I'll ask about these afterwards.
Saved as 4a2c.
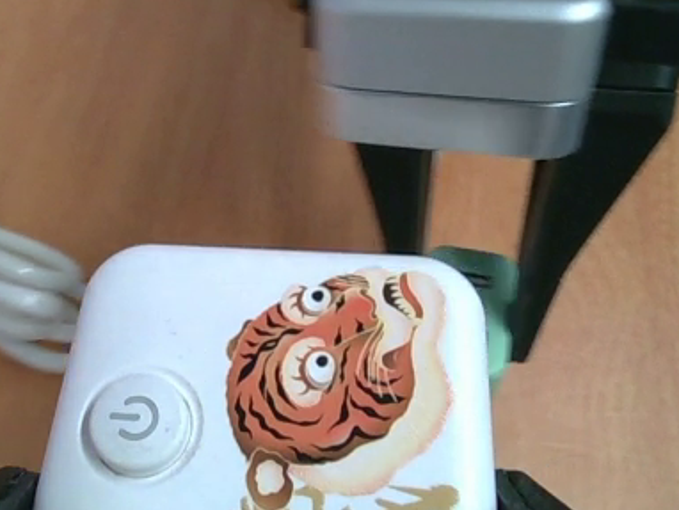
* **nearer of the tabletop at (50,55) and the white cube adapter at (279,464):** white cube adapter
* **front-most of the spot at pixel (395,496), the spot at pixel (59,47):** spot at pixel (395,496)
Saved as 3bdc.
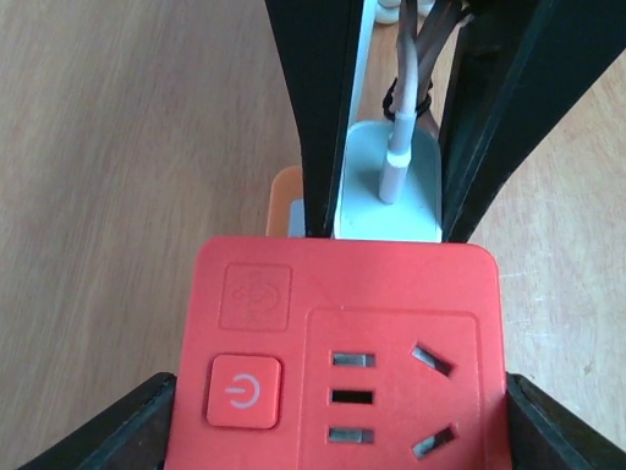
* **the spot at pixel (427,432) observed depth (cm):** 6.7
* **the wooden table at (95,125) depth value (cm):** 21.7
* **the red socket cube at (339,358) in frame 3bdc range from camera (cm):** 8.6
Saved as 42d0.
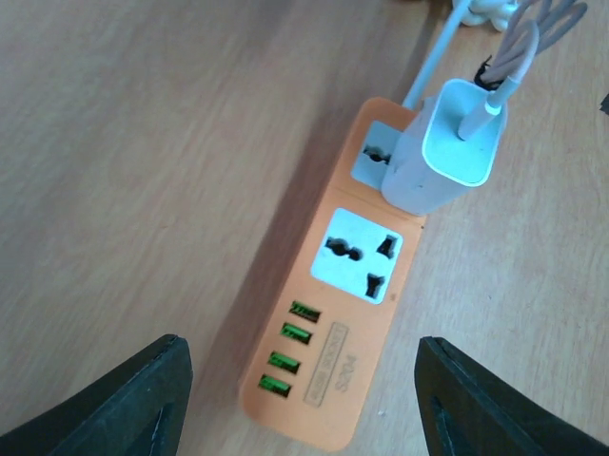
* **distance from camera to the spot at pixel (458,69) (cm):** 23.4
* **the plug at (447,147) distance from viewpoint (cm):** 13.5
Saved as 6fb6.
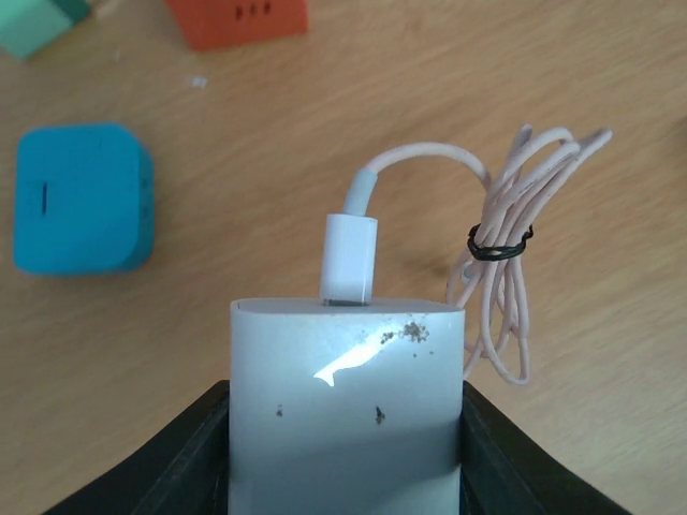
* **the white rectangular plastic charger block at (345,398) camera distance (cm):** 6.6
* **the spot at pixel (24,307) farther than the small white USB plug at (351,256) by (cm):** 11.0
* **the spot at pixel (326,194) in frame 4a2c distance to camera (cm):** 30.6
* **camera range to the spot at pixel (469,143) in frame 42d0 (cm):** 13.6
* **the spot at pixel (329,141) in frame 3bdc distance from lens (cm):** 10.5
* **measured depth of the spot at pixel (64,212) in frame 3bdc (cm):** 20.2
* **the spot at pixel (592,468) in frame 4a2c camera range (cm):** 25.8
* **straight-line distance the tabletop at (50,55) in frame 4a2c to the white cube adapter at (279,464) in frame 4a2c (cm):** 31.1
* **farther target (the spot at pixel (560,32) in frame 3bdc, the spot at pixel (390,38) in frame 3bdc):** spot at pixel (390,38) in frame 3bdc
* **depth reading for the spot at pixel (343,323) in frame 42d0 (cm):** 15.5
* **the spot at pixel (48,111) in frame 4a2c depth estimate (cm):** 31.5
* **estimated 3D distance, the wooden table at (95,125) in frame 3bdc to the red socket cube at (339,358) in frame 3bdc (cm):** 18.0
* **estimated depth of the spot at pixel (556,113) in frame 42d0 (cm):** 23.6
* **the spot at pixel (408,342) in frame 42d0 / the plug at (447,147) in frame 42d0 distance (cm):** 10.2
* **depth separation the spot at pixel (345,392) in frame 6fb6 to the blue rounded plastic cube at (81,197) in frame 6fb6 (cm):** 11.2
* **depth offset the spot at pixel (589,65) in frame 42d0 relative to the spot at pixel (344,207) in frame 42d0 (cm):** 8.1
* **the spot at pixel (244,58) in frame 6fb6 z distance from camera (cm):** 20.5
